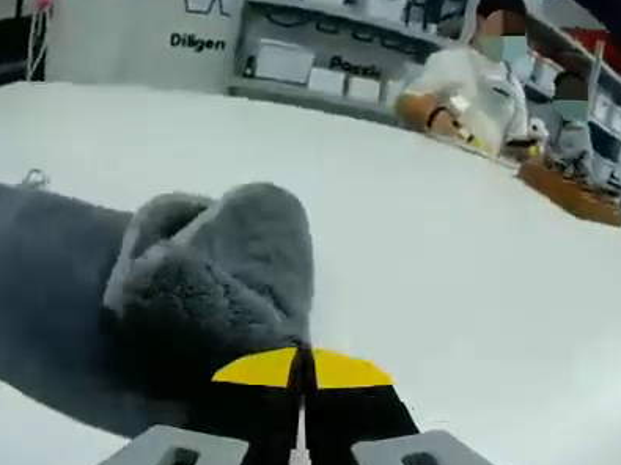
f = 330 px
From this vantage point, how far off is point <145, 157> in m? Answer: 0.39
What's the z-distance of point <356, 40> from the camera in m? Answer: 2.33
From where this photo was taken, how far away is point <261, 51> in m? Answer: 1.95
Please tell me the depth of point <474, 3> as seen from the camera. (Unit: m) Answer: 1.67
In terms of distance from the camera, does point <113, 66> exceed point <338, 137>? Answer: yes
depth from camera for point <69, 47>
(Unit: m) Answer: 1.83
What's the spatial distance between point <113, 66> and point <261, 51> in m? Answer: 1.26
